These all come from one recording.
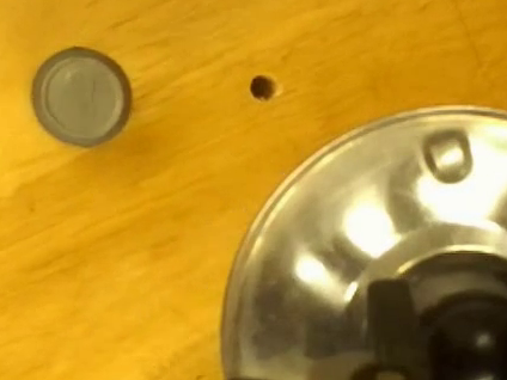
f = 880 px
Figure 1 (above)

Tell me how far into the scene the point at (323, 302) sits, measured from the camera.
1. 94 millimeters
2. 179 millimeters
2
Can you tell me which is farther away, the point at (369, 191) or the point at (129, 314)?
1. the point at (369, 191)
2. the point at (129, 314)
2
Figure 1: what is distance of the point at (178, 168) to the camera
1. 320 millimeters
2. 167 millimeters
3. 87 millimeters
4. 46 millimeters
1
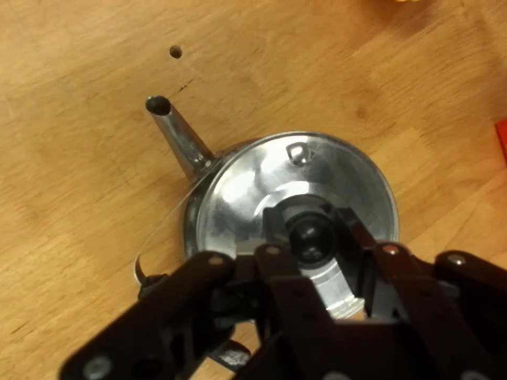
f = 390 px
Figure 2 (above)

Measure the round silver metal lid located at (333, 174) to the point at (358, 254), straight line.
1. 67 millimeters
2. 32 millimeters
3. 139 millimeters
1
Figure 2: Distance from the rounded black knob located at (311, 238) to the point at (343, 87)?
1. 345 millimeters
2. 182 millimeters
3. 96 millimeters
2
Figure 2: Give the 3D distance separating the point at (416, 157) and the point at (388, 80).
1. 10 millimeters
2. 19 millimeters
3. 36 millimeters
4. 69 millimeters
4
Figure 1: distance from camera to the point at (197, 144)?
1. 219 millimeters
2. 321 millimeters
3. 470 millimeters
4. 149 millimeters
2
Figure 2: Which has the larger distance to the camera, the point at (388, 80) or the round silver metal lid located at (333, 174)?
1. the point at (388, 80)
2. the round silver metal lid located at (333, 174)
1
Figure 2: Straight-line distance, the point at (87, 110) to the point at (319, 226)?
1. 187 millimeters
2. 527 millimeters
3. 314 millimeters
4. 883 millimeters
1
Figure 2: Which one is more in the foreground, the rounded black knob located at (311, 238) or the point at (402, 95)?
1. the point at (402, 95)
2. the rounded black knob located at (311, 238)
2
